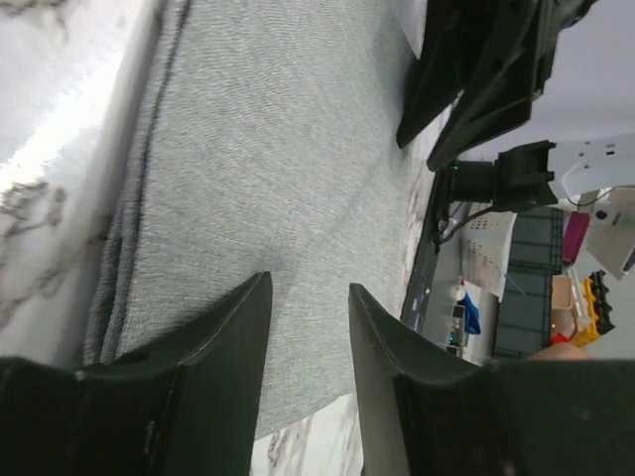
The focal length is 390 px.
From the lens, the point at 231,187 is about 14 centimetres away.
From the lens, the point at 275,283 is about 17 centimetres away.
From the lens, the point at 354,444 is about 32 centimetres away.
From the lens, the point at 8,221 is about 7 centimetres away.
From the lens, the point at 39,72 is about 8 centimetres away.
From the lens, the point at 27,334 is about 8 centimetres away.
